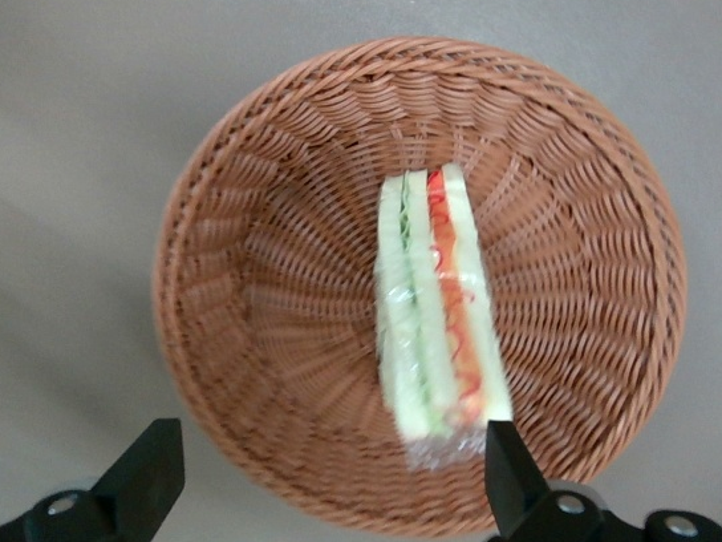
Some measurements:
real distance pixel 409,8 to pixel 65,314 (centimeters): 31.2
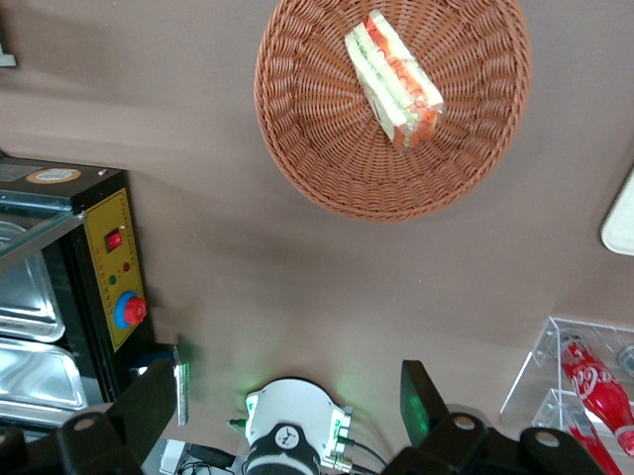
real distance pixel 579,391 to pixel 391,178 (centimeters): 37.9
